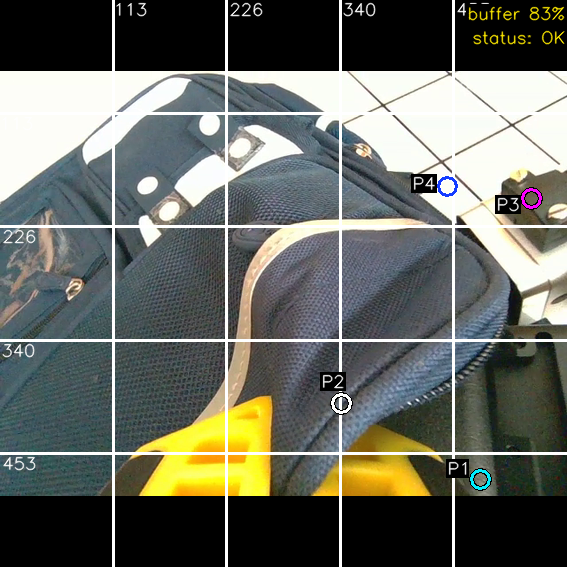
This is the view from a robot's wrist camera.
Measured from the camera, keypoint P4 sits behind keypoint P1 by 27 centimeters.
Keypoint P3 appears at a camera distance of 11 centimeters.
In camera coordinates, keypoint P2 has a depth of 6 centimeters.
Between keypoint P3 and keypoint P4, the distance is 26 centimeters.
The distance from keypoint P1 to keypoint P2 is 5 centimeters.
